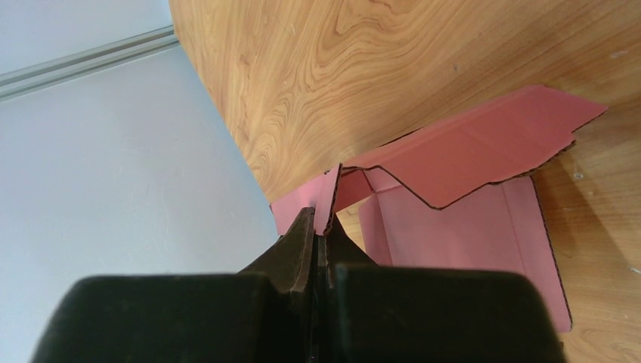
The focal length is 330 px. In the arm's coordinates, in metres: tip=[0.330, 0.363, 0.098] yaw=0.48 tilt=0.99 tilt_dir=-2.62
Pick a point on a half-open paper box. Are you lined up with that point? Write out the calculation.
Half-open paper box: at (450, 215)
Where the gripper would land if lowered vertically: (435, 145)
Offset right in the picture ≈ 0.032 m
Offset up in the picture ≈ -0.017 m
Picture right, in the arm's axes = (cos(yaw), sin(yaw)) = (cos(0.48), sin(0.48)) = (0.887, 0.462)
Picture up, in the arm's axes = (-sin(yaw), cos(yaw)) = (-0.462, 0.887)
Move = offset right · picture right + offset up · picture up = 0.032 · (0.887, 0.462) + (-0.017) · (-0.462, 0.887) = (0.036, 0.000) m
Goal = tip + move = (0.330, 0.363) + (0.036, 0.000) = (0.366, 0.363) m
Length of the move = √(0.036² + 0.000²) = 0.036 m
Lined up (within 0.02 m)? 0.036 ≥ 0.02, so no
